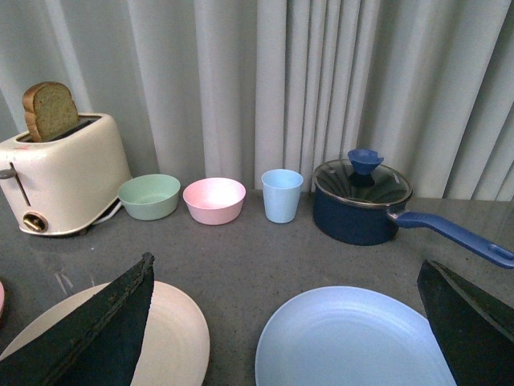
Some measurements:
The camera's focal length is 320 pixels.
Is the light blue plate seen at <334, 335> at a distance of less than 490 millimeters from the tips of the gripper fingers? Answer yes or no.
Yes.
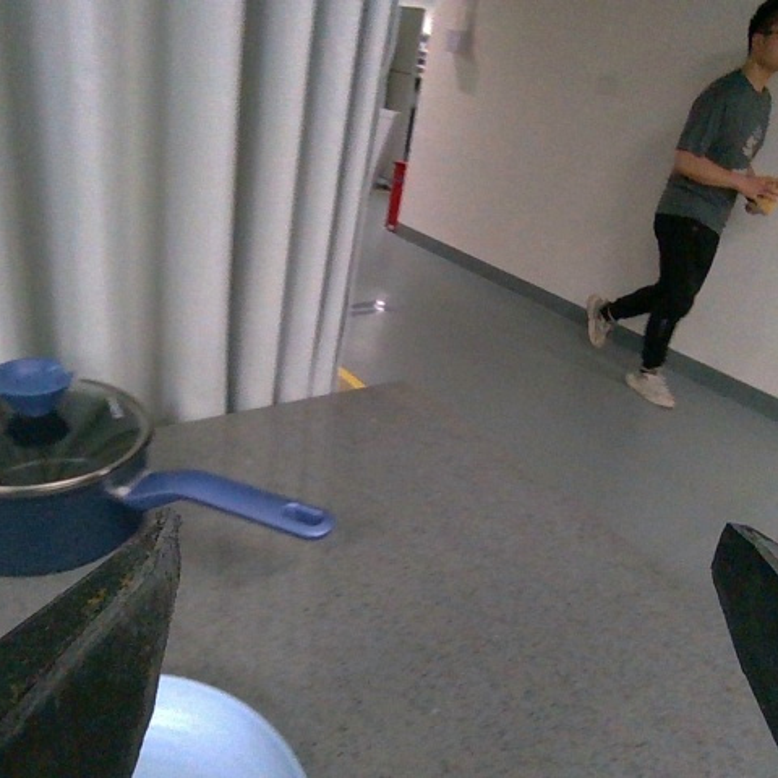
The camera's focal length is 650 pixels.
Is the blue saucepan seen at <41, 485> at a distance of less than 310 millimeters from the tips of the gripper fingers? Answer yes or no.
No.
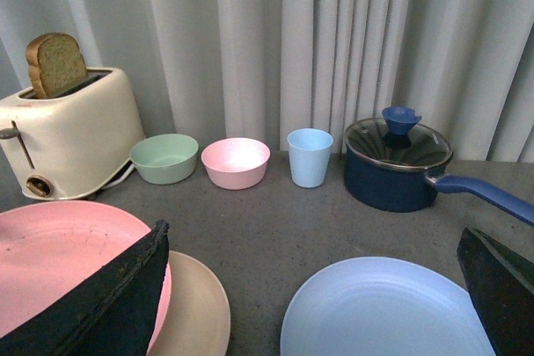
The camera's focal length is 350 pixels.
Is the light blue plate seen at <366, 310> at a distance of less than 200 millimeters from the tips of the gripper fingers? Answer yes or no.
No.
